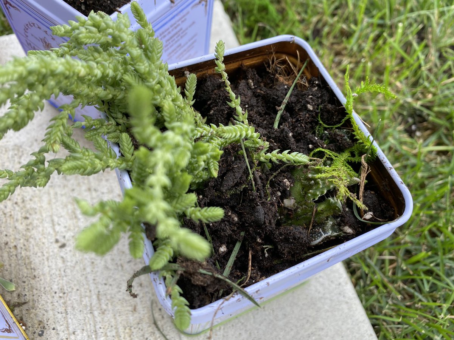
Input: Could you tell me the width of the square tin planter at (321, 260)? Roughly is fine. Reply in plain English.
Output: The width of the square tin planter at (321, 260) is 10 cm.
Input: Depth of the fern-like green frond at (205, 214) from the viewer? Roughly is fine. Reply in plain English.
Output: Along the camera's viewing axis, the fern-like green frond at (205, 214) is 20 cm out.
